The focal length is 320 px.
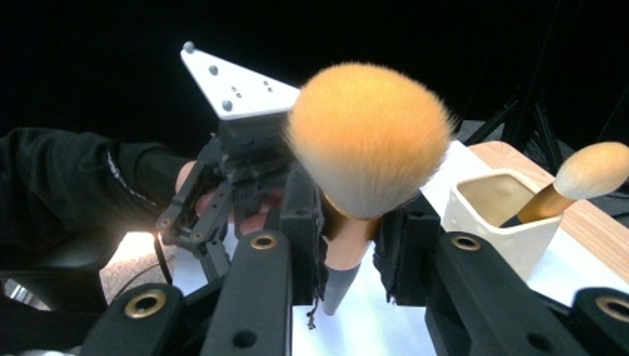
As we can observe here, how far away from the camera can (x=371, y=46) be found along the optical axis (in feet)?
3.847

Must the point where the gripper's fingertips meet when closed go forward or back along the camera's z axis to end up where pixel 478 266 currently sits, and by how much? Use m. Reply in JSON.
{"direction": "back", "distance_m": 0.048}

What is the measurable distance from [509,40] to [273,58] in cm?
92.8

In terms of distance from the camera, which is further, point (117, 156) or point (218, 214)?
point (117, 156)

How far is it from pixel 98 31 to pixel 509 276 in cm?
123.3

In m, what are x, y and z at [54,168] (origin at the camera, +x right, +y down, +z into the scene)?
(-0.273, -0.010, 0.336)

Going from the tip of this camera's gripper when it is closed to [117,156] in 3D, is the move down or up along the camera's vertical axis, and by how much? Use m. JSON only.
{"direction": "up", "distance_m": 0.028}

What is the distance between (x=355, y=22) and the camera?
1.106 m

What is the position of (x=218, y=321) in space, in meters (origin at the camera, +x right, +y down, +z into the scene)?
(-0.015, 0.023, 0.052)

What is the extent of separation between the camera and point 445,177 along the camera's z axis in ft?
1.695

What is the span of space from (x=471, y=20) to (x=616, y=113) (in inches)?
22.56

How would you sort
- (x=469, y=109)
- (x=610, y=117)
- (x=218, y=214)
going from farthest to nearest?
(x=469, y=109) → (x=610, y=117) → (x=218, y=214)

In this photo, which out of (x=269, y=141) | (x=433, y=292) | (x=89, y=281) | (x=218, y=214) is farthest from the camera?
(x=89, y=281)

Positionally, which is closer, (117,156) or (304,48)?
(117,156)

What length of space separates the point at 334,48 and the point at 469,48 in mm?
543

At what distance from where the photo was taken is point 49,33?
95.1 centimetres

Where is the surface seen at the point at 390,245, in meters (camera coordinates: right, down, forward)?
(0.021, 0.018, 0.086)

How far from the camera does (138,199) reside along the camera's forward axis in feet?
1.085

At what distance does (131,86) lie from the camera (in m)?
1.098

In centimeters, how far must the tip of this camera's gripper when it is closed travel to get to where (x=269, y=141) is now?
13.4

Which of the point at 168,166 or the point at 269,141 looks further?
the point at 168,166

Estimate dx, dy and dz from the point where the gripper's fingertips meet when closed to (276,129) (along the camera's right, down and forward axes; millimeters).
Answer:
(-35, -40, 116)

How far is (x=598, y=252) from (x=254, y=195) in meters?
0.432

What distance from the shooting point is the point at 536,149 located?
1485 millimetres

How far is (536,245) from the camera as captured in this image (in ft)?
1.003

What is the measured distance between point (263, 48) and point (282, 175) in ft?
3.240

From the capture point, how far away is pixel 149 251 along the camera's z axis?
130.7 cm
